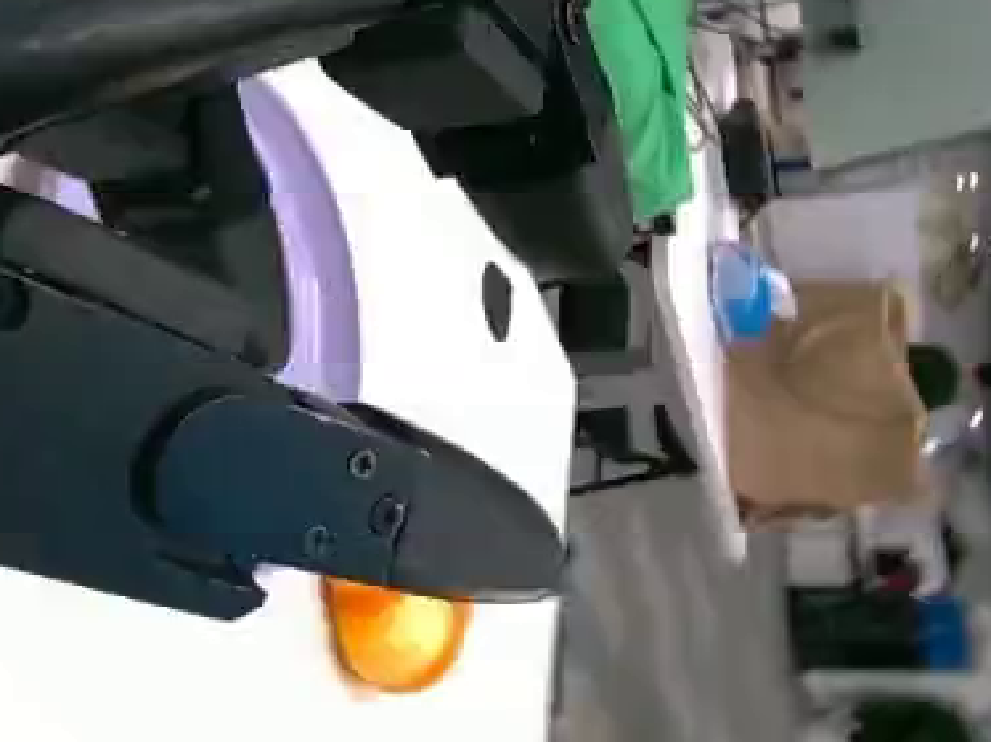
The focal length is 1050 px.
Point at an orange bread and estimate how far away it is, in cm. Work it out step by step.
Pixel: (388, 634)
Opposite edges: (327, 630), (463, 654)
Apparent size = sqrt((463 - 327)^2 + (654 - 630)^2) = 138 px
Physical size ≈ 6.4 cm
Depth = focal length * physical size / apparent size = 1050 * 6.4 / 138 = 48.7 cm
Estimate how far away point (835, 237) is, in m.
5.564
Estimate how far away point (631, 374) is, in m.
1.241
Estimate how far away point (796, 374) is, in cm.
130.1
